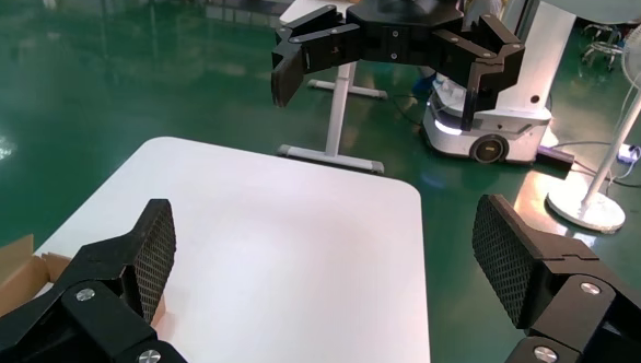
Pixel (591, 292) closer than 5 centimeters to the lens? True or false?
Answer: False
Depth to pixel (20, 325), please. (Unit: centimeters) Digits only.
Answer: 9.4
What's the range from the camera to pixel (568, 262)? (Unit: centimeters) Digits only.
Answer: 12.2
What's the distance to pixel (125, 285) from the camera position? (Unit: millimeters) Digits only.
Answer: 114
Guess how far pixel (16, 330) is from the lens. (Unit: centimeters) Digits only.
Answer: 9.2
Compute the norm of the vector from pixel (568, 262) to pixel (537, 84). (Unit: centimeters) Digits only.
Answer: 202.0
